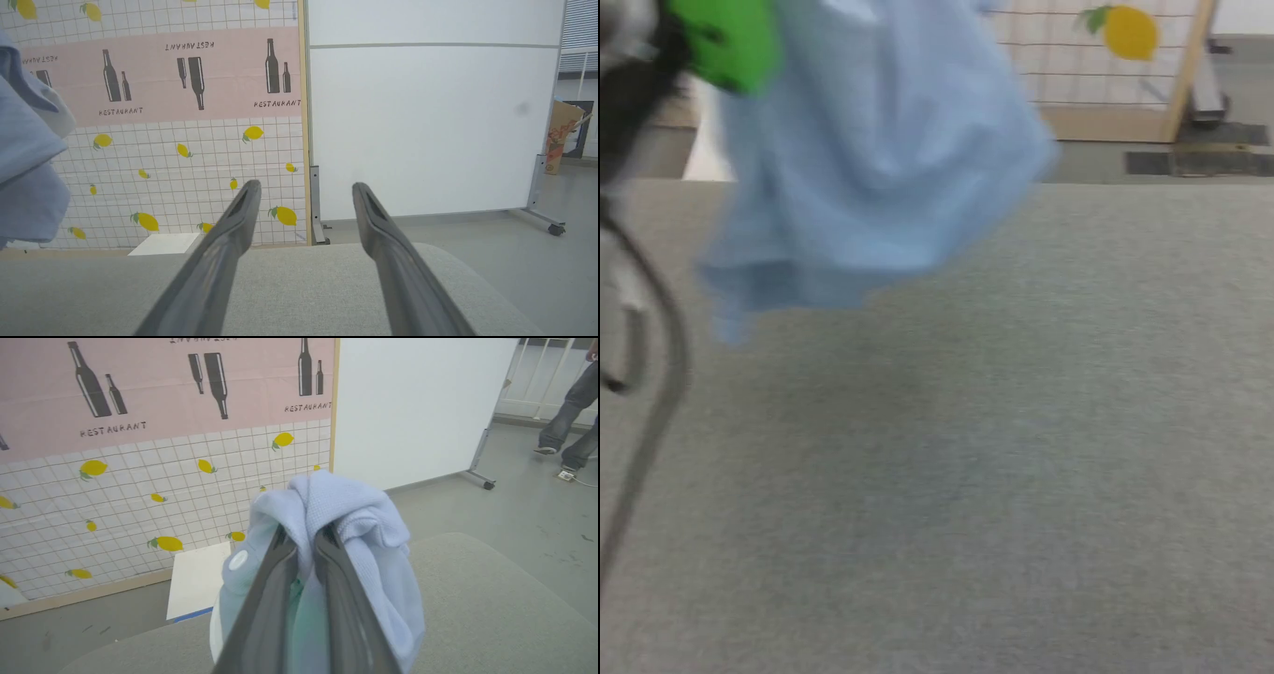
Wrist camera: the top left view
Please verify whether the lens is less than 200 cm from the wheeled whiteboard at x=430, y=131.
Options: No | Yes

Yes

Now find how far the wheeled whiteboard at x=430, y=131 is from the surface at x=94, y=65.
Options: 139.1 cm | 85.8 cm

139.1 cm

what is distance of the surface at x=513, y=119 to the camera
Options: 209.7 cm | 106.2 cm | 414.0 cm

106.2 cm

